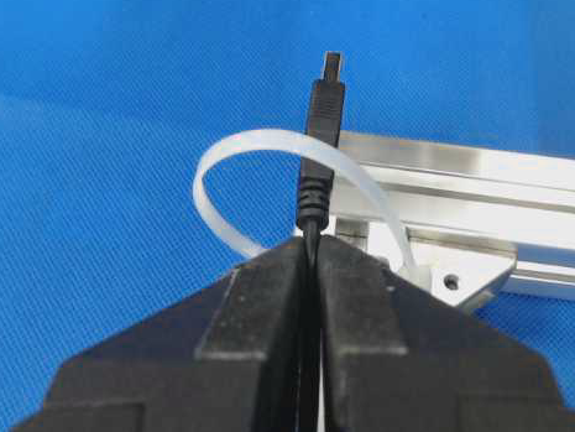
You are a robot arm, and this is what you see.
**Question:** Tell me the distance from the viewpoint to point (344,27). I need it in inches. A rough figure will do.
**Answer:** The camera is 10 inches from point (344,27).

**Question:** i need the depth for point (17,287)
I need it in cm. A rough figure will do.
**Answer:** Around 21 centimetres.

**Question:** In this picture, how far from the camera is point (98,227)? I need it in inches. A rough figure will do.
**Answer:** 8 inches, roughly.

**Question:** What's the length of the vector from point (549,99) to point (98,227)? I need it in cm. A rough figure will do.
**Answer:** roughly 13 centimetres

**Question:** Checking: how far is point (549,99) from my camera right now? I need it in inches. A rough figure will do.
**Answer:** It's 9 inches away.

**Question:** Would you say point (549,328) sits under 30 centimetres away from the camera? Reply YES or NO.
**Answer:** YES

